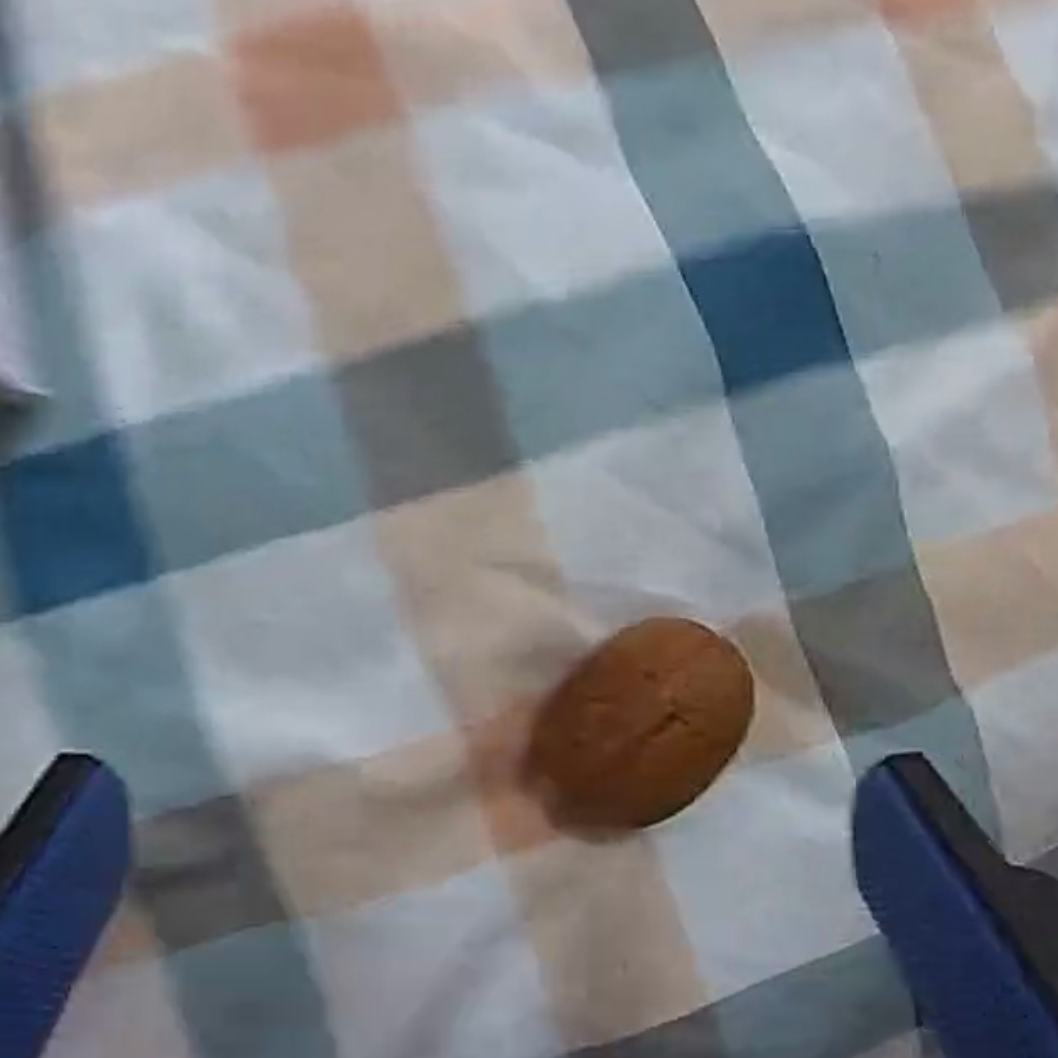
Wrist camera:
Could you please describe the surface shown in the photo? A checked, multicoloured cloth
Determine the length of the walnut at pixel (644, 723). Write numbers in words. Five centimetres.
Does the walnut at pixel (644, 723) measure wider than 2 centimetres across? Yes.
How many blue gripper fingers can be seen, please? Two
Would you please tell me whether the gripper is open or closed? It is open
